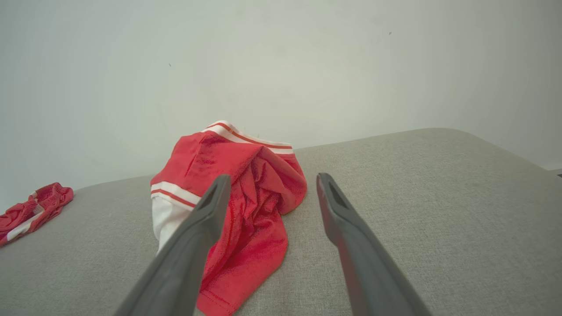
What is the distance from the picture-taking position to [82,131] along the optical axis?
27.39 inches

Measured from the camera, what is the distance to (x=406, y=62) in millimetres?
546

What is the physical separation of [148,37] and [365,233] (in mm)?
737

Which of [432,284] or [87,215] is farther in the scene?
[87,215]

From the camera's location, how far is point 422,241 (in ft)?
0.718

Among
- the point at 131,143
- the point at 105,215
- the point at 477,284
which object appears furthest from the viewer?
the point at 131,143

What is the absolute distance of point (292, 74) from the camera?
0.579m

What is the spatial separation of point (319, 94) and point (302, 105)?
55 mm

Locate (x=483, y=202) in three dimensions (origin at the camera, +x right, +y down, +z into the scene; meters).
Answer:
(0.238, 0.033, 0.245)

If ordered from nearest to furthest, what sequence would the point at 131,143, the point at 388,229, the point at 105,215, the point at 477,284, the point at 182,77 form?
the point at 477,284
the point at 388,229
the point at 105,215
the point at 182,77
the point at 131,143

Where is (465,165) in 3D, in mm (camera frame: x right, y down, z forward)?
(276, -15, 315)

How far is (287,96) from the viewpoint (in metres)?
0.606

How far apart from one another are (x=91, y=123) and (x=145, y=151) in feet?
0.625

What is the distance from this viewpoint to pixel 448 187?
10.96 inches

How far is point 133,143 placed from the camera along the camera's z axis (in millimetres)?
701

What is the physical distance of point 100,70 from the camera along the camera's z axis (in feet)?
1.994

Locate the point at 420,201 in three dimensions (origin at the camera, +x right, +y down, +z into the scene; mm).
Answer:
(174, 33, 265)

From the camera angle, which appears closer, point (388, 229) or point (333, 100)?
point (388, 229)

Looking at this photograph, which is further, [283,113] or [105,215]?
[283,113]

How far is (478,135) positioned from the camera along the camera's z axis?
603 millimetres

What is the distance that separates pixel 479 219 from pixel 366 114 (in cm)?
44.4

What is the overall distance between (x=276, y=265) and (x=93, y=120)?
80.3 cm

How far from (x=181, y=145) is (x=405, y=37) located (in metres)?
0.593
